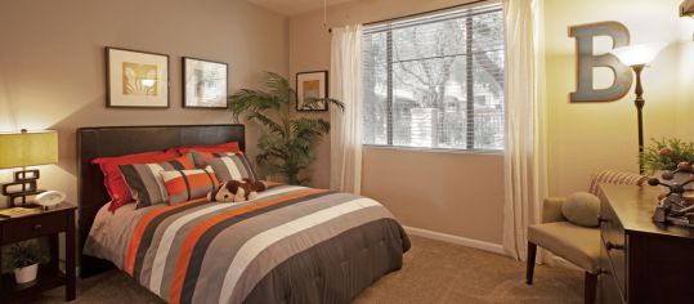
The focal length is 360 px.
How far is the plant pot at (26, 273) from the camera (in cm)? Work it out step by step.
Edge pixels: (14, 277), (37, 271)
Physical size ≈ 15.7 cm
Size in pixels = √((37 - 14)² + (277 - 271)²) = 24 px
Distance = focal length × physical size / size in pixels = 360 × 15.7 / 24 = 235.5 cm
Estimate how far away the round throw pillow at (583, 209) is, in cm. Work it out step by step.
Edge pixels: (561, 209), (600, 209)
Physical size ≈ 27.0 cm
Size in pixels = 600 - 561 = 39 px
Distance = focal length × physical size / size in pixels = 360 × 27.0 / 39 = 249.2 cm
